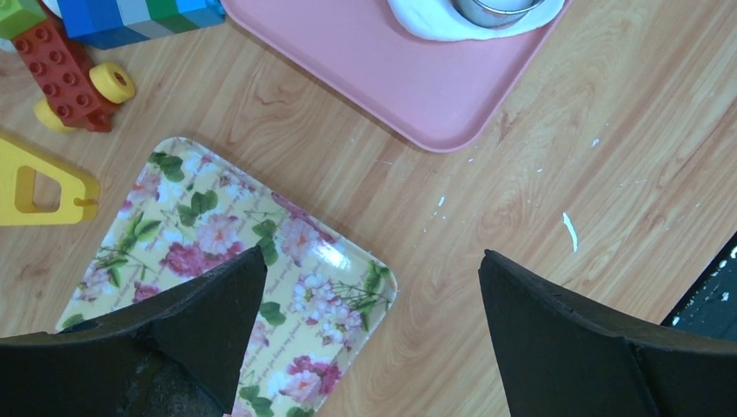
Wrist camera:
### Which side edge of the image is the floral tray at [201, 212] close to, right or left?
left

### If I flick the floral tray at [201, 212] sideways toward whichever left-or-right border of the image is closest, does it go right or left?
left

